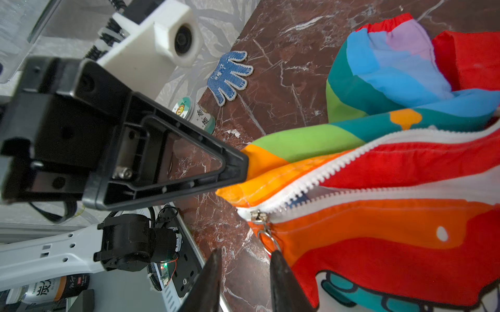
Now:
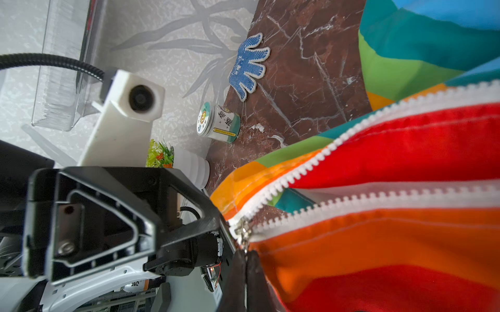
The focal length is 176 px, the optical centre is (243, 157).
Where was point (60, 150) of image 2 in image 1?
out of view
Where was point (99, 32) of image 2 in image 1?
out of view
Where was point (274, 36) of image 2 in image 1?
[258, 58]
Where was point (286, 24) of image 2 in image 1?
[270, 53]
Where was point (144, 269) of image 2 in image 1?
[96, 259]
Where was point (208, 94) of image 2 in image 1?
[181, 89]
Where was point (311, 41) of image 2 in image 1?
[290, 74]
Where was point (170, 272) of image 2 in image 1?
[124, 266]
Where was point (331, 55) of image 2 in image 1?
[305, 90]
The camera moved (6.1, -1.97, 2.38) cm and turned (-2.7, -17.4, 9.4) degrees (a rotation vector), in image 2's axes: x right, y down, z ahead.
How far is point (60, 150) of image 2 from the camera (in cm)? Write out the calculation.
Match in image 1: out of view, so can't triangulate
Estimated depth ≈ 47.7 cm
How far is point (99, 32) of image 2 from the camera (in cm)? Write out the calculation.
Match in image 1: out of view, so can't triangulate
Estimated depth ≈ 41.8 cm
